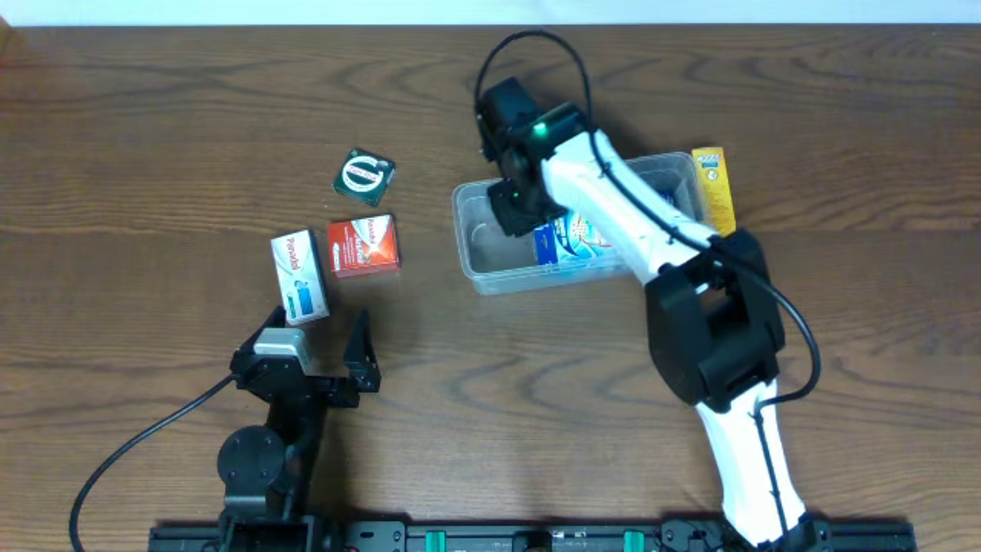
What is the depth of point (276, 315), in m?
0.750
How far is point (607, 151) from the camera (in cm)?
63.3
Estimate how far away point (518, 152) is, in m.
0.669
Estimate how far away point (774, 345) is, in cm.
56.5
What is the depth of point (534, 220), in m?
0.836
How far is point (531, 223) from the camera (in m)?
0.835
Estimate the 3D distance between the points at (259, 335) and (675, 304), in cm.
43.0
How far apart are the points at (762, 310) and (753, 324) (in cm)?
1.3
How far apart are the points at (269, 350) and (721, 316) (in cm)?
47.2
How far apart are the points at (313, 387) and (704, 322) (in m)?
0.376
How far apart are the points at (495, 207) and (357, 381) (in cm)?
26.6
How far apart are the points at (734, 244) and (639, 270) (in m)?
0.082
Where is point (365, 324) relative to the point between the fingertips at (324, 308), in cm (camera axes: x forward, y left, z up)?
-2.0, -4.8, -1.5
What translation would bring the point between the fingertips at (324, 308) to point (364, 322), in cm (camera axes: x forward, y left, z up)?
-2.6, -4.8, -1.3
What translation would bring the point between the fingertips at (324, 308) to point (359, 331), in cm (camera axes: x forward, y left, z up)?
-3.8, -4.5, -2.2
